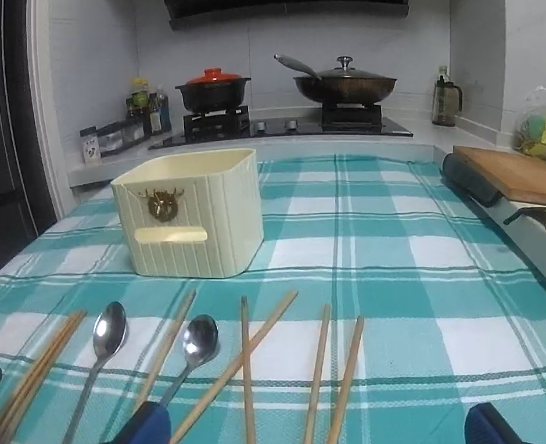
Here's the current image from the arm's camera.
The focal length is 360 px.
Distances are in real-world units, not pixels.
From point (x=390, y=178) to point (x=366, y=108) it is 40.9 centimeters.
From where the picture was taken, point (x=539, y=212) is about 35.4 centimeters away.
The camera sees point (x=492, y=76) at a depth of 84.0 centimeters.
The distance from the camera to point (x=212, y=162) exceeds that to point (x=68, y=390) by 22.4 centimeters.
